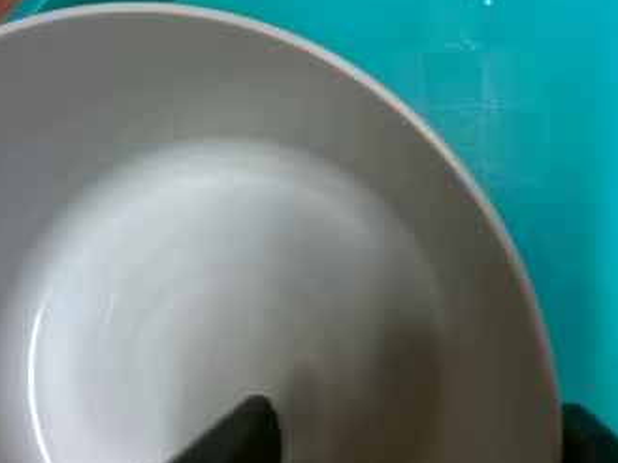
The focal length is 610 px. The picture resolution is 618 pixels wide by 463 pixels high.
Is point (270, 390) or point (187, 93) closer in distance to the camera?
point (187, 93)

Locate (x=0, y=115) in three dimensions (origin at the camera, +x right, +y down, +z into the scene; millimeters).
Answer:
(-49, -19, 108)

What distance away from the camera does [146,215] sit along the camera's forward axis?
129 mm

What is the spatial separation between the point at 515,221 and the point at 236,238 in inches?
2.26

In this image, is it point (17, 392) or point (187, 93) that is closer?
point (187, 93)

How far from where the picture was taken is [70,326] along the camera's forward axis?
0.133m

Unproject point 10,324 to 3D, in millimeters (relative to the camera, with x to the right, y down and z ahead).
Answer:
(-57, 18, 131)

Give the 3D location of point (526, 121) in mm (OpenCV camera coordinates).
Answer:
(46, -23, 124)

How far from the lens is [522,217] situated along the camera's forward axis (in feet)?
0.406

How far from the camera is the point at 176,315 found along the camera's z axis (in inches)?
5.20

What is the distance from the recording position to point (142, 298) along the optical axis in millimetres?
132

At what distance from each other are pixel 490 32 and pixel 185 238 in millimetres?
77

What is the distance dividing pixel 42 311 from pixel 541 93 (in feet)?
0.365

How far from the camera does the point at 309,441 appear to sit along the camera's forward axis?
0.416 ft

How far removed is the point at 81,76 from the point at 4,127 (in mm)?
16

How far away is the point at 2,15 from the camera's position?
6.12 inches

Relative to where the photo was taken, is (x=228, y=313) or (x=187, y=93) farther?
(x=228, y=313)

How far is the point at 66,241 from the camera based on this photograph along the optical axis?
13.0cm

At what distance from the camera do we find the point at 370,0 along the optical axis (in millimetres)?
133

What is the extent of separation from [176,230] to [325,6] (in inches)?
2.28

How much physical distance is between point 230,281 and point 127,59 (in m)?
0.048
